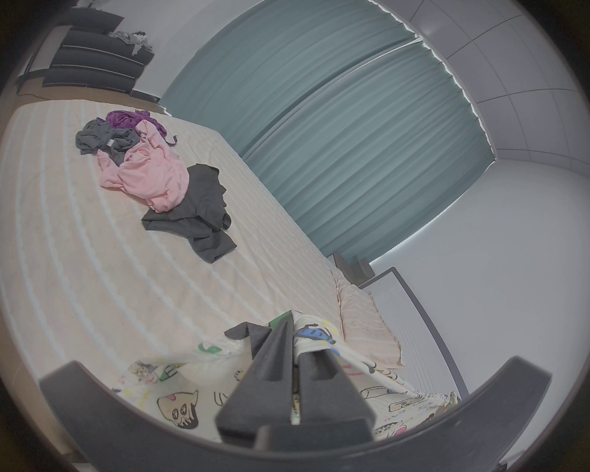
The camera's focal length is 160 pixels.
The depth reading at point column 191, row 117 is 1.39 m.
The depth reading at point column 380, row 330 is 0.82 m.
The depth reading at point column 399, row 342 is 0.76 m.
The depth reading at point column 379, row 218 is 1.53 m.
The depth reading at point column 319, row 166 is 1.42 m.
